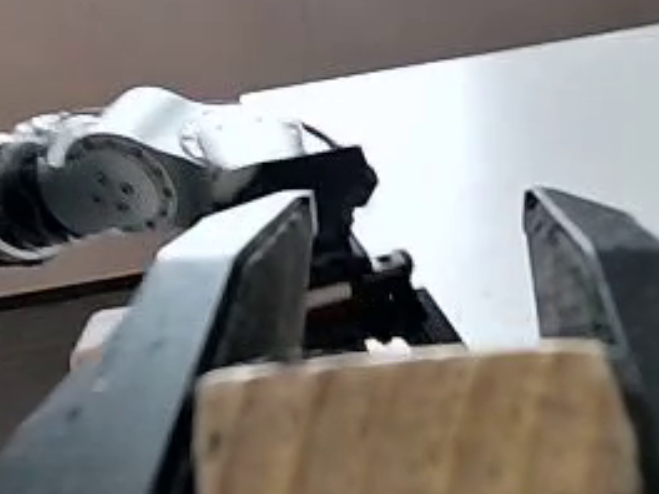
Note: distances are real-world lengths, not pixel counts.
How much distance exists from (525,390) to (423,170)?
1.887 feet

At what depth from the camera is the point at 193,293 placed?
7.8 centimetres

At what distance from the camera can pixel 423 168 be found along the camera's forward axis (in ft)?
2.084

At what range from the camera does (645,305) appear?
0.071 meters

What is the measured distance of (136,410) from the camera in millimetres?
68

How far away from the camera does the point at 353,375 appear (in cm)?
6.6

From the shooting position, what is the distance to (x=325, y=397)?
65mm

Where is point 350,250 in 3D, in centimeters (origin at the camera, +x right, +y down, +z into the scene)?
(0.9, 0.1, 31.6)

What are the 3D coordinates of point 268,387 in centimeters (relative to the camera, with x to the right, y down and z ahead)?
(-0.5, 1.2, 6.6)

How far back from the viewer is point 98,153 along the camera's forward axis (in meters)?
0.361

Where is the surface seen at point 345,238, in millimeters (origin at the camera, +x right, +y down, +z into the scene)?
(7, -4, 320)

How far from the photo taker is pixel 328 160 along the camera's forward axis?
12.72 inches

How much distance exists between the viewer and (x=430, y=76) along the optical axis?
0.808 m
